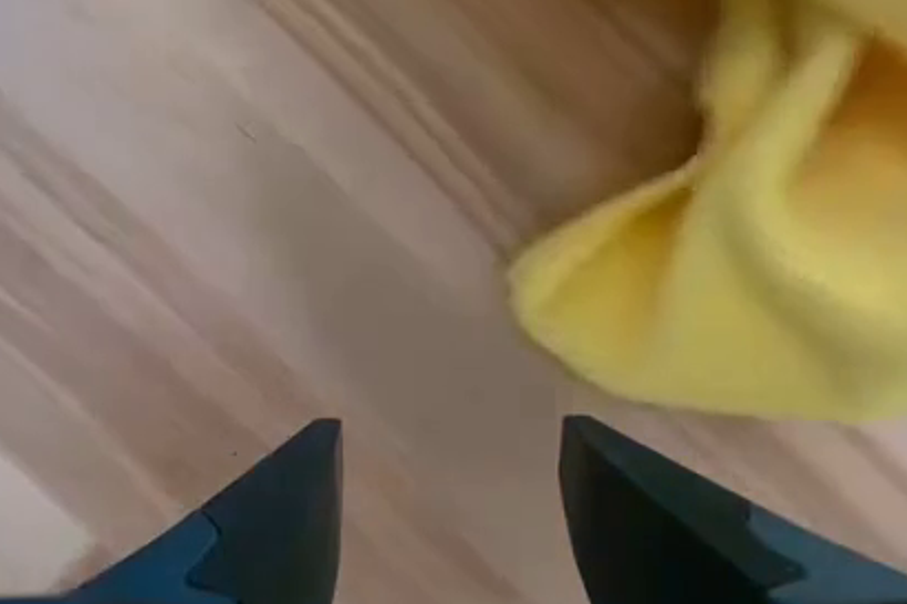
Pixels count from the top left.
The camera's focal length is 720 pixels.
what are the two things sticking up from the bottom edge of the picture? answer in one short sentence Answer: they're the two fingers of the gripper.
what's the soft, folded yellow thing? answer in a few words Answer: a yellow cloth or towel
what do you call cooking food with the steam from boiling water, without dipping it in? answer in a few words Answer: it's called steaming
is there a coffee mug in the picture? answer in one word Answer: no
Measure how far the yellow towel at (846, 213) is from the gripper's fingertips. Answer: 8.0cm in a straight line.
